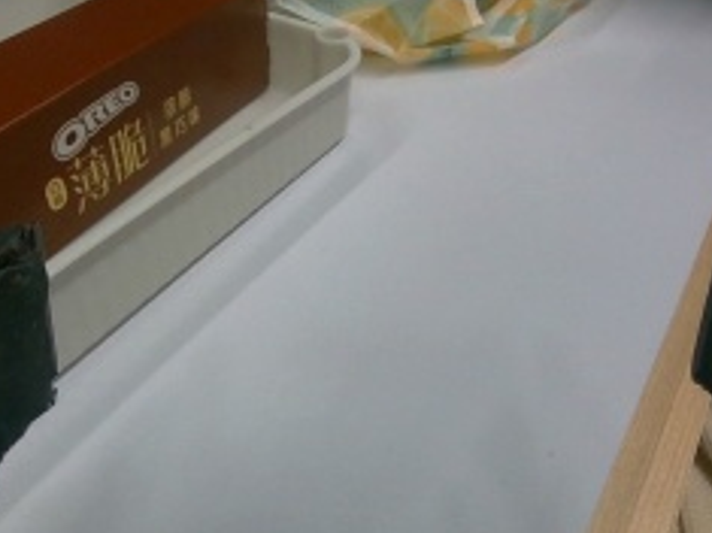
**Question:** Tell me how far it is between pixel (71,458) and pixel (146,152). Use inches.
**Answer:** 4.7 inches

**Question:** Compute the depth of pixel (186,25) in camera coordinates. Use inches.
**Answer:** 9.5 inches

**Question:** How far away does pixel (146,152) sit from the point where this was shot (inches)?
**Answer:** 9.7 inches

**Question:** Does pixel (71,458) appear closer to the camera than pixel (646,198) in this picture?
**Answer:** yes

**Question:** how far is it pixel (646,198) to pixel (383,413)
Use inches.
**Answer:** 5.9 inches

